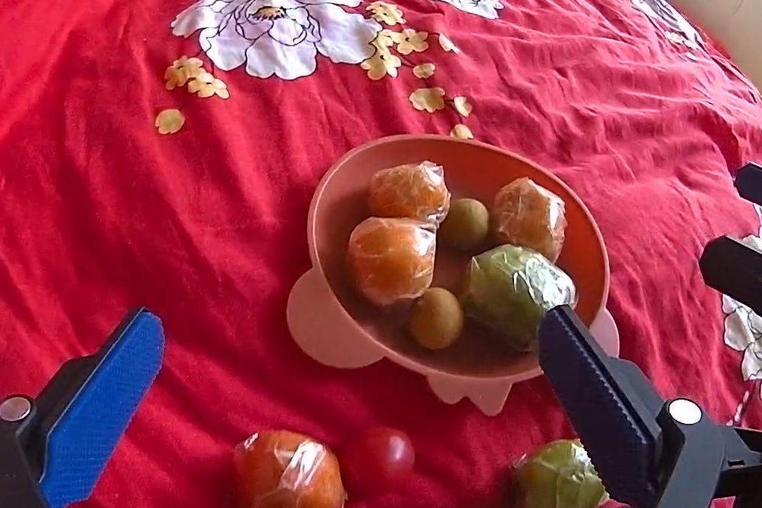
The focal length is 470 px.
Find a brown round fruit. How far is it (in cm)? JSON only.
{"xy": [434, 322], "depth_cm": 19.4}
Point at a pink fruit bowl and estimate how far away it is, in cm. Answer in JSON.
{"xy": [337, 329], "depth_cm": 18.5}
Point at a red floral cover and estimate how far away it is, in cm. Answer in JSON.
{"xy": [101, 103], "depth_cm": 24.7}
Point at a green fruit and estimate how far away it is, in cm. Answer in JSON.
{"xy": [556, 479], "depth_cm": 14.4}
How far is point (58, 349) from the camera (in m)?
0.167
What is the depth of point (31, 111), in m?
0.240
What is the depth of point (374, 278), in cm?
19.1
